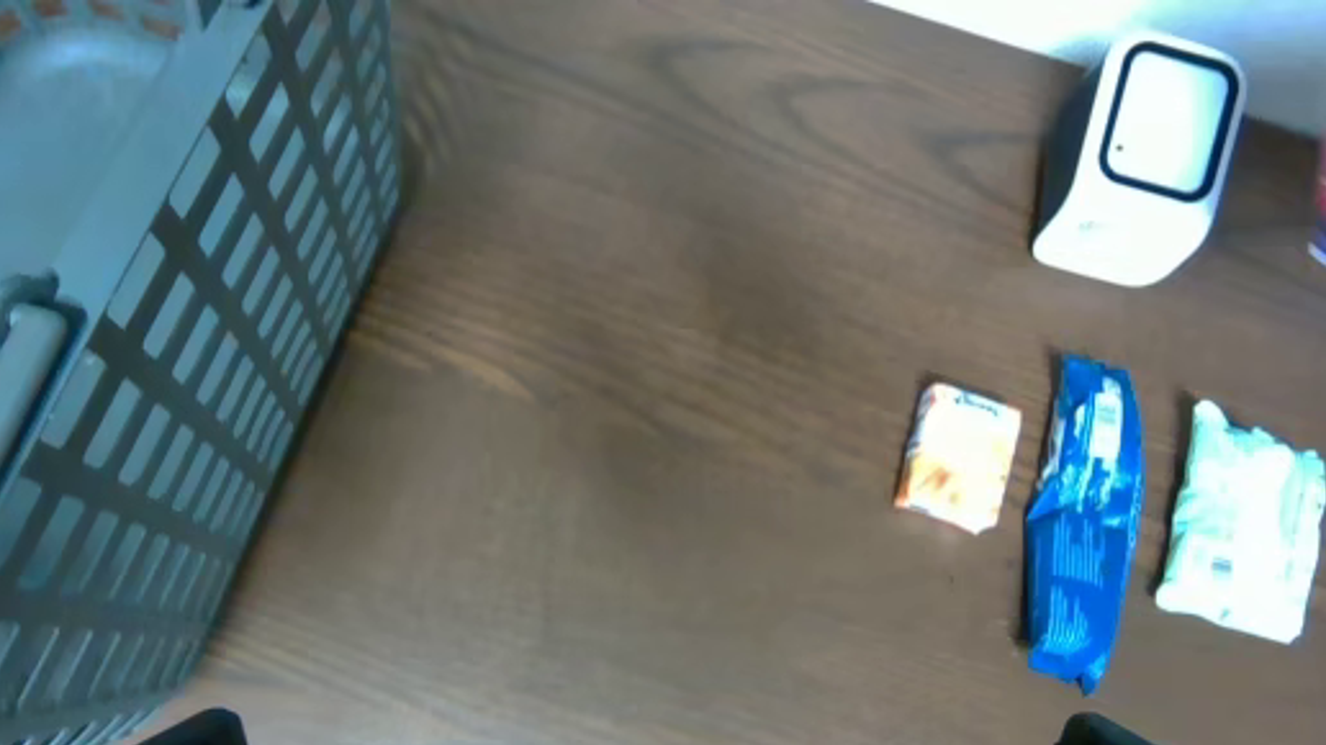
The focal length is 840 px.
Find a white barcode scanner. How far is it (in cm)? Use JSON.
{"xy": [1142, 137], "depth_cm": 48.2}
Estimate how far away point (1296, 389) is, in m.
0.537
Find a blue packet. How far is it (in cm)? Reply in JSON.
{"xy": [1090, 484], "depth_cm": 47.3}
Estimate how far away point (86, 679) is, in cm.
28.3
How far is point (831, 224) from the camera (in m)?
0.531
